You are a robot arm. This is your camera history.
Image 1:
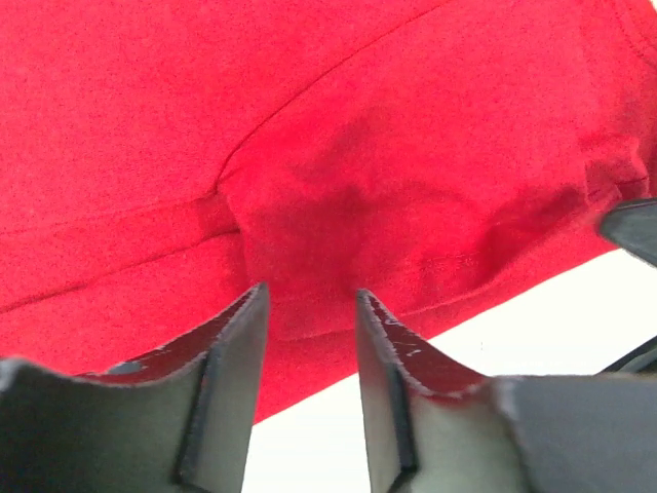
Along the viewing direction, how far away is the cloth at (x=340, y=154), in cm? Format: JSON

{"answer_cm": 18}

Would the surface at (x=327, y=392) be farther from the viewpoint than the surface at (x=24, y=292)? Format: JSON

{"answer": true}

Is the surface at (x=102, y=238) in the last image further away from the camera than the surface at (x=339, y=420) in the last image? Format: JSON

{"answer": false}

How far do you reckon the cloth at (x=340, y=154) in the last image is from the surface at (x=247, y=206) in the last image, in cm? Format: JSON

{"answer_cm": 5}

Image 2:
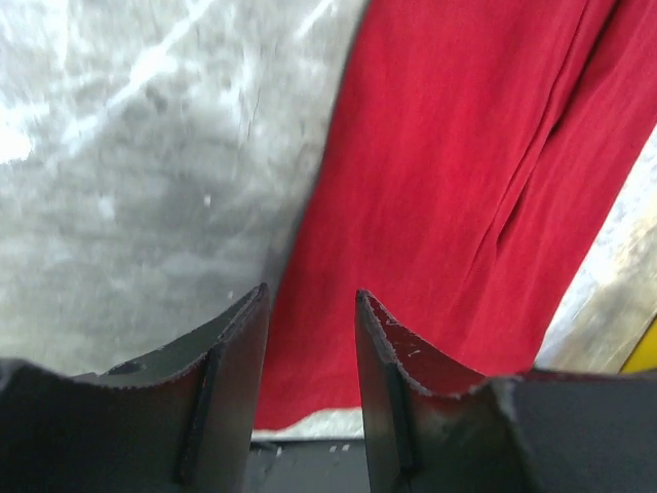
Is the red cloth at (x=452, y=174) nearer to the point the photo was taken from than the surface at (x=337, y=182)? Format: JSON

{"answer": false}

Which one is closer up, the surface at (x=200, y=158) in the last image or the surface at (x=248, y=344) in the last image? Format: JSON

{"answer": "surface at (x=248, y=344) in the last image"}

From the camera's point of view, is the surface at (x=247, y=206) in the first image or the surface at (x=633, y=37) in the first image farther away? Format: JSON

{"answer": "surface at (x=633, y=37) in the first image"}

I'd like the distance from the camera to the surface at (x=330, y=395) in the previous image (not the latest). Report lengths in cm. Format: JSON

{"answer_cm": 23}

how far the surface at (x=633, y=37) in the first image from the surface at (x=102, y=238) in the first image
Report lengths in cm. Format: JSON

{"answer_cm": 30}

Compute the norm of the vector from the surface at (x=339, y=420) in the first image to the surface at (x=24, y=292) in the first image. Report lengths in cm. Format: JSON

{"answer_cm": 17}

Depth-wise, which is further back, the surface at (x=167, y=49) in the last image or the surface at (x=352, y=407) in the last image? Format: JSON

{"answer": "surface at (x=352, y=407) in the last image"}

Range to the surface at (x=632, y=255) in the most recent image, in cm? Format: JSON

{"answer_cm": 36}

